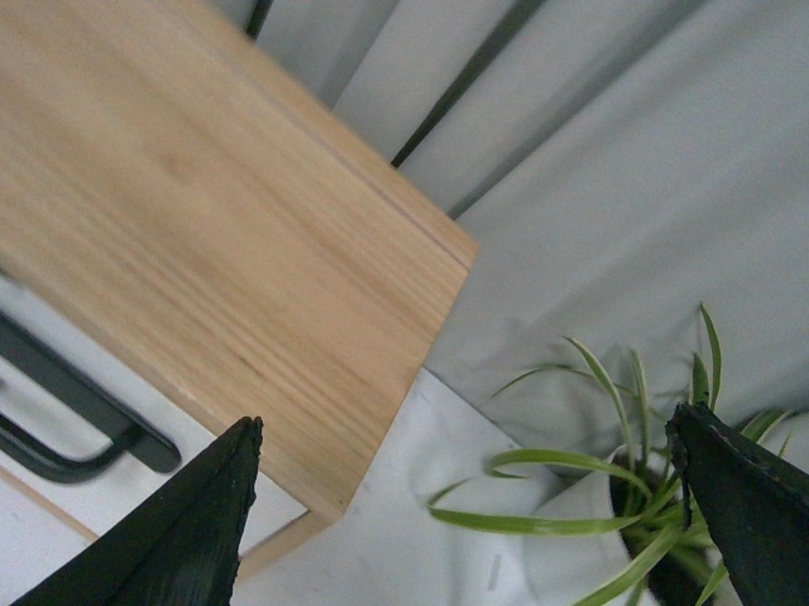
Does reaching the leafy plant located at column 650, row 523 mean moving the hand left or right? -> Right.
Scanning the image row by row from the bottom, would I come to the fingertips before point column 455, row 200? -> Yes.
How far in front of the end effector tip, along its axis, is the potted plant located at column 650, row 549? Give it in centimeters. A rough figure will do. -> 17 centimeters.
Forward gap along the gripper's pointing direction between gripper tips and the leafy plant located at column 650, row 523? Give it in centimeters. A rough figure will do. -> 21 centimeters.
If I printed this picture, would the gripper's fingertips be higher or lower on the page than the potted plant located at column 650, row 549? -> Higher.
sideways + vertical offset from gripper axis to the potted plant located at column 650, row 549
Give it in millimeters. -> 181 millimeters right / 285 millimeters down.
